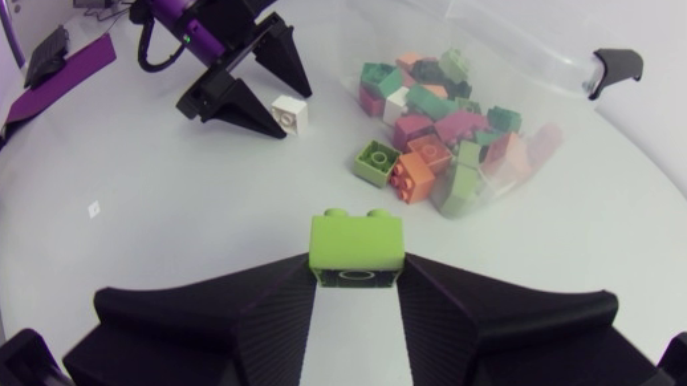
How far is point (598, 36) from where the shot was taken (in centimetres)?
17.5

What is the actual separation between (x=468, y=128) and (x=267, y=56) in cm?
22.9

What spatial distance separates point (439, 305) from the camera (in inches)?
2.38

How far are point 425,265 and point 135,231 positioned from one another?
0.869ft

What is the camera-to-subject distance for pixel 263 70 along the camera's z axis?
37.7cm

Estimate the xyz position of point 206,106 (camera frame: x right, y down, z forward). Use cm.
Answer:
(-11.7, -7.1, 22.9)

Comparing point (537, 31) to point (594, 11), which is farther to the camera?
point (594, 11)

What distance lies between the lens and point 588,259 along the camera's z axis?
225 mm

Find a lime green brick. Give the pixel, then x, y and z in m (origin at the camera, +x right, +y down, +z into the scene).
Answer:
(356,248), at (0.004, 0.016, 0.088)

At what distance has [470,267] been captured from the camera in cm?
22.6

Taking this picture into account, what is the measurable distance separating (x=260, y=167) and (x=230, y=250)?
0.086 meters

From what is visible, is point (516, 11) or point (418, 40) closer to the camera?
point (418, 40)

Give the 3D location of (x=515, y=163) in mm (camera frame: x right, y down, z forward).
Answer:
(129, -21, 201)

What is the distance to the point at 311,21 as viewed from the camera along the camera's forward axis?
476mm

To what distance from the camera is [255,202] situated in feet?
0.842

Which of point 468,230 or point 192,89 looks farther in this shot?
point 468,230

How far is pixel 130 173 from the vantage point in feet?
0.886

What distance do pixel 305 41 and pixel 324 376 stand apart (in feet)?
1.446
